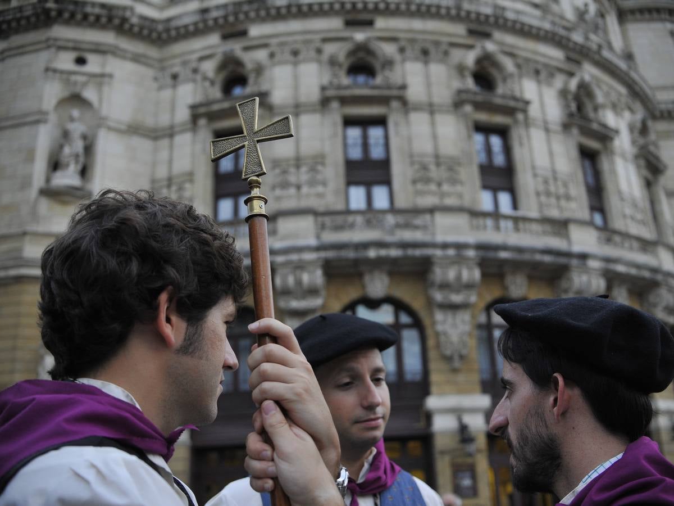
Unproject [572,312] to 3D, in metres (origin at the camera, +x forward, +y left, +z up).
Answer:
(2.28, -0.94, -0.24)

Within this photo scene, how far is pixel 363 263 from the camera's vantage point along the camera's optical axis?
15.3 m

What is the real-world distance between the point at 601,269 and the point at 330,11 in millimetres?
11434

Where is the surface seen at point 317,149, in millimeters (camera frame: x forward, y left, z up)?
(16977, 571, 3067)

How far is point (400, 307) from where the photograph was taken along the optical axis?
16.0 m

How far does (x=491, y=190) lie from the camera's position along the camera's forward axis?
702 inches

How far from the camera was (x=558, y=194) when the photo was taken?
58.2 ft

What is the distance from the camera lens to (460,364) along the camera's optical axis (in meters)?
15.0

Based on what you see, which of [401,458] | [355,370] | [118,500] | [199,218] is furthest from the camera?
[401,458]

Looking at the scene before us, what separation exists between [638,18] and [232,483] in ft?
103

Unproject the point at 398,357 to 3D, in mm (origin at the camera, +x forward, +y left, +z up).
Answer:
(15450, -1661, -2827)

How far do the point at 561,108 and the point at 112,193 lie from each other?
1953 cm

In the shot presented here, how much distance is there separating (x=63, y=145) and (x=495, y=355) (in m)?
14.2

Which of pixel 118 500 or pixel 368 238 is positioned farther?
pixel 368 238

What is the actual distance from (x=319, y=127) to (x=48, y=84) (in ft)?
28.5

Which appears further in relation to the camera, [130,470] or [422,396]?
[422,396]

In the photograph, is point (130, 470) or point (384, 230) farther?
point (384, 230)

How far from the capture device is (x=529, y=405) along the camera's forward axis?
2389 millimetres

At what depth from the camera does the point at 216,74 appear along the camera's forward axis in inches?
741

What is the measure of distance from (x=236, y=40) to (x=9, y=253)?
9.47 meters

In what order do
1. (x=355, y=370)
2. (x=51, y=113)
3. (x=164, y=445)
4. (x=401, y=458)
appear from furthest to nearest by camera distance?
(x=51, y=113), (x=401, y=458), (x=355, y=370), (x=164, y=445)

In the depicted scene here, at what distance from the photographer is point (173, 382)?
1.92m

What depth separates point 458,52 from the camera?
61.5 ft
